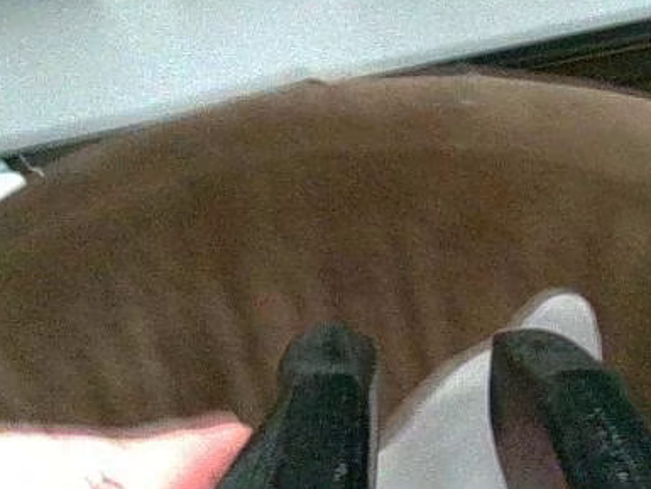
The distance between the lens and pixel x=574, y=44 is 54.3 centimetres.
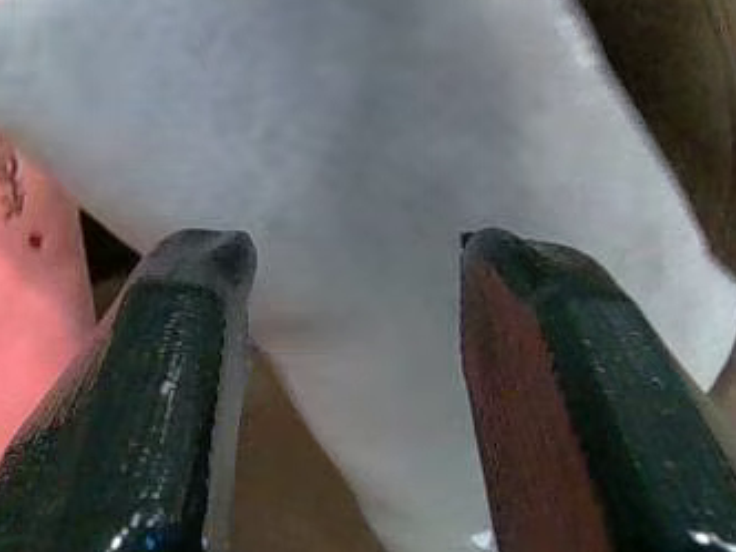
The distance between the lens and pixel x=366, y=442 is 44.8 centimetres.
